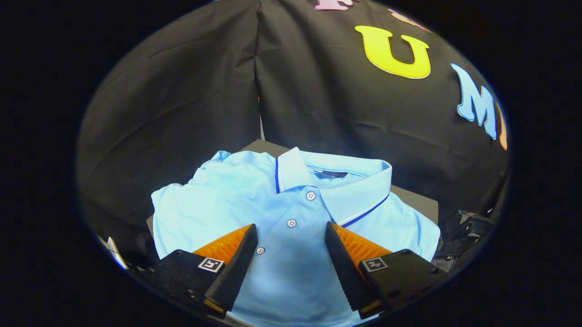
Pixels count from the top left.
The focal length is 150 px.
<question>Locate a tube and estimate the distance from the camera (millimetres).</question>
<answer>no tube visible</answer>
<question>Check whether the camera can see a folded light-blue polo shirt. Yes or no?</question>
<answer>yes</answer>
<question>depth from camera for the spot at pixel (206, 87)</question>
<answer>419 millimetres</answer>
